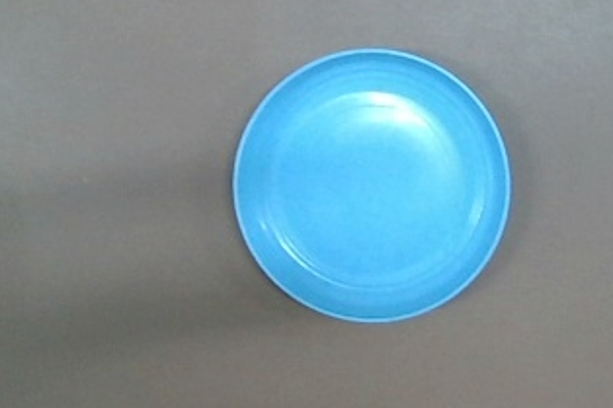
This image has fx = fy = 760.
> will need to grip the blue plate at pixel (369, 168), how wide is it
around 19.7 cm
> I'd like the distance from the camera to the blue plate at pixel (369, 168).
around 55.3 cm
